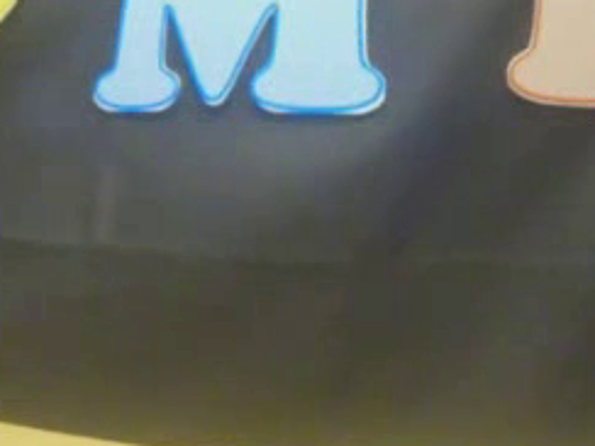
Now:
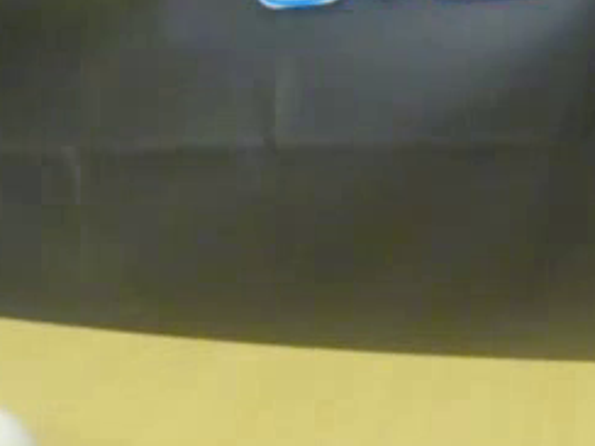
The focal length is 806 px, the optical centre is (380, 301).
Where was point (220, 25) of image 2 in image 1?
[56, 121]
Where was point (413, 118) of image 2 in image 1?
[220, 227]
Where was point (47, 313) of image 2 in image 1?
out of view
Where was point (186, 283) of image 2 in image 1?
out of view
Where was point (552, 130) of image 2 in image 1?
[350, 248]
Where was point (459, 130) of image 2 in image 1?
[262, 242]
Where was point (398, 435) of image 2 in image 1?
out of view
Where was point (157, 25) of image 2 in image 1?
out of view
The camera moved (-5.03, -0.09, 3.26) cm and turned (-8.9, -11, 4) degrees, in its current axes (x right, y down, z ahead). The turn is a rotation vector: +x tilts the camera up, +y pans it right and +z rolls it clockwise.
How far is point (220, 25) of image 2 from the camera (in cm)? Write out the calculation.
Same point in image 1: (56, 121)
Lens distortion: too large to triangulate
Depth ≈ 78.5 cm
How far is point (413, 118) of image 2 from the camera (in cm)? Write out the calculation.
Same point in image 1: (220, 227)
Lens distortion: too large to triangulate
Depth ≈ 78.1 cm
